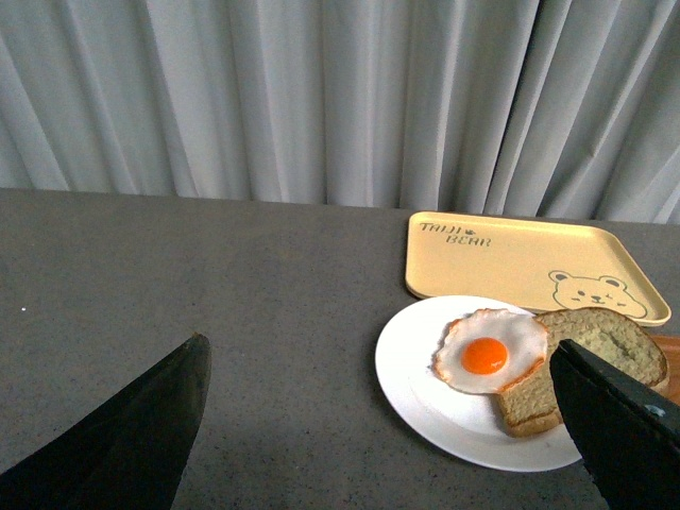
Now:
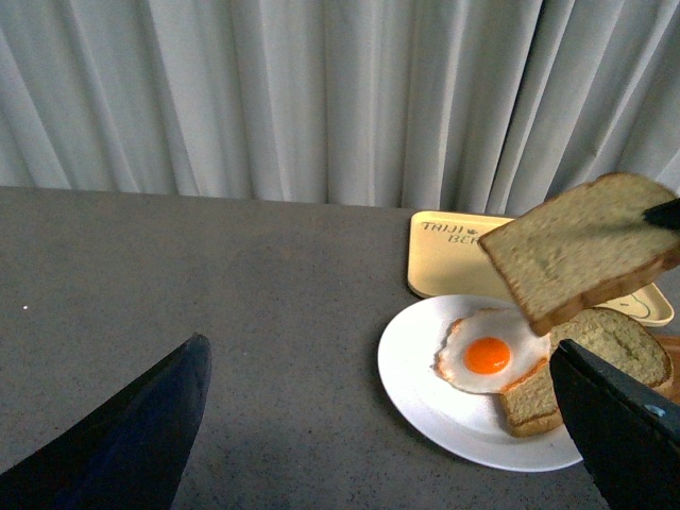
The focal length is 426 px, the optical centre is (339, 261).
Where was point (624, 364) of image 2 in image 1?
[620, 364]
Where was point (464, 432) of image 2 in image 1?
[461, 433]
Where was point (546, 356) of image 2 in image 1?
[543, 356]
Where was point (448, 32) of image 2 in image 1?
[446, 33]
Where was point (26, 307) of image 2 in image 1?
[24, 309]
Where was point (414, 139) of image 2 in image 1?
[412, 140]
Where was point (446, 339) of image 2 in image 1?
[444, 340]
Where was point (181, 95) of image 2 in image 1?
[179, 96]
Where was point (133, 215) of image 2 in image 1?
[131, 216]
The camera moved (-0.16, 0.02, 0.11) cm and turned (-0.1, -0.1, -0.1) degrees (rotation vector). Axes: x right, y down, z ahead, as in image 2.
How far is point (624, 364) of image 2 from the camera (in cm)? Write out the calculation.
Same point in image 1: (620, 364)
Lens distortion: small
Without the rotation = (620, 364) rotated by (0.1, 0.1, 0.1) degrees = (621, 364)
Disparity in x = 621 - 624 = -3 px, too small to triangulate
Estimated depth ≈ 33.2 cm
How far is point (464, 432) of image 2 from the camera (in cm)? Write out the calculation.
Same point in image 1: (461, 433)
Lens distortion: small
Without the rotation = (461, 433) rotated by (0.1, 0.1, 0.1) degrees = (461, 432)
Disparity in x = 461 - 464 = -3 px, too small to triangulate
Estimated depth ≈ 34.3 cm
